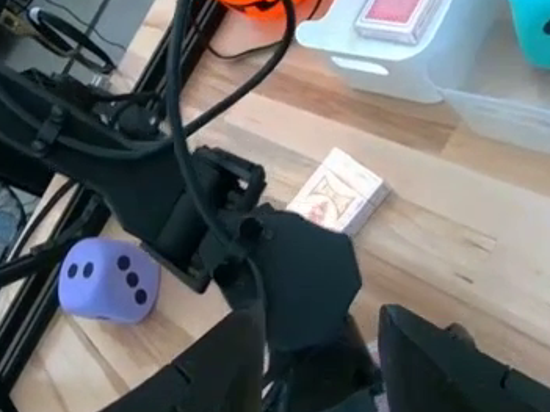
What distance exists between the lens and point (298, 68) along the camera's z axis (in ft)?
1.887

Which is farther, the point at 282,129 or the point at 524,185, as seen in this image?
the point at 282,129

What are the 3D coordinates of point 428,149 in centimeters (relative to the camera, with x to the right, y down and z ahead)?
(13.3, -4.8, 44.6)

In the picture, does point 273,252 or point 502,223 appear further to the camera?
point 502,223

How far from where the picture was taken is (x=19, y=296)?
697 millimetres

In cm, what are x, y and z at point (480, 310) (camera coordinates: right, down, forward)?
(15.2, 7.8, 37.4)

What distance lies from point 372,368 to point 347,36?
0.346m

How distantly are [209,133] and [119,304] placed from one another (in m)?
0.227

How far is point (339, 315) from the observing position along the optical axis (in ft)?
0.787

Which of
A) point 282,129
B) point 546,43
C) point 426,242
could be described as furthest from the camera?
point 282,129

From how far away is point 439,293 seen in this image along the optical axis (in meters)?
0.395

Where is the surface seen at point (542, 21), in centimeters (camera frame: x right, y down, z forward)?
(18.2, -12.5, 35.1)

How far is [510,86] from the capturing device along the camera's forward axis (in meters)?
0.421

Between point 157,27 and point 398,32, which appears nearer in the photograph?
point 398,32

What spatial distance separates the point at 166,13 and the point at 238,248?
2.066ft

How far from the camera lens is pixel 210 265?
250 millimetres

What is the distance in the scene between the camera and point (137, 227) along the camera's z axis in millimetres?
305

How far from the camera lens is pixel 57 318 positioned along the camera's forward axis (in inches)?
26.07

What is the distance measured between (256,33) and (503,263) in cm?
40.9

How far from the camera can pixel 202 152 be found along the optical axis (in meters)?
0.319

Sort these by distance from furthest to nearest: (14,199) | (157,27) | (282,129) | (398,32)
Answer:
(14,199), (157,27), (282,129), (398,32)

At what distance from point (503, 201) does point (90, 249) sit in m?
0.402

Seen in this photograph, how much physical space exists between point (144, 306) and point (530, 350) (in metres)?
0.380
